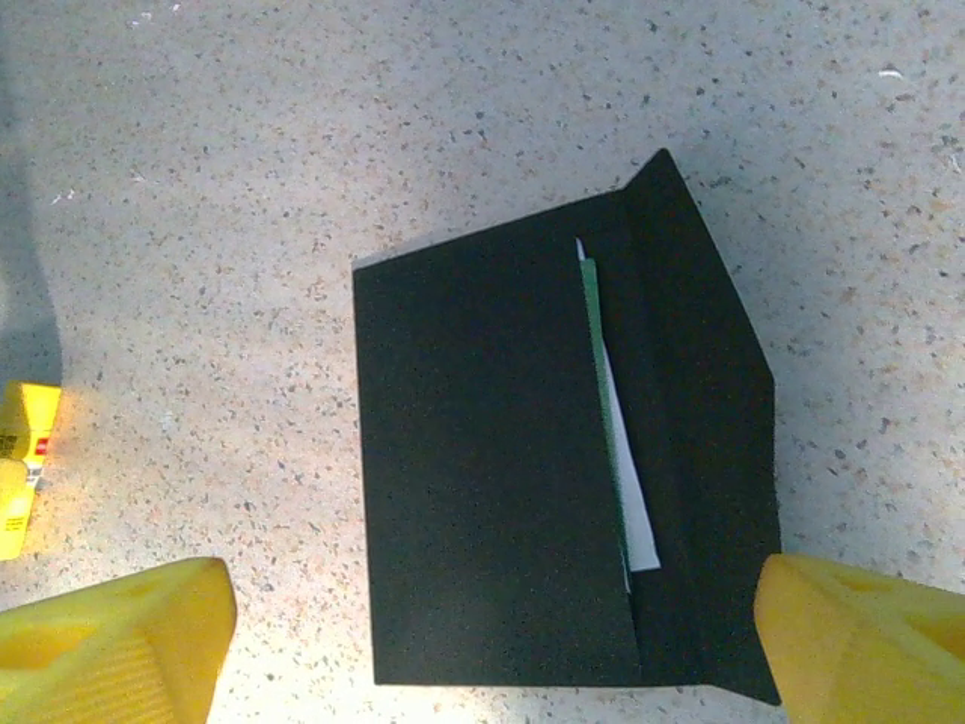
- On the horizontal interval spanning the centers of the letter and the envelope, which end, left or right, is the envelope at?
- Left
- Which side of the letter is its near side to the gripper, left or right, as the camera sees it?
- Left
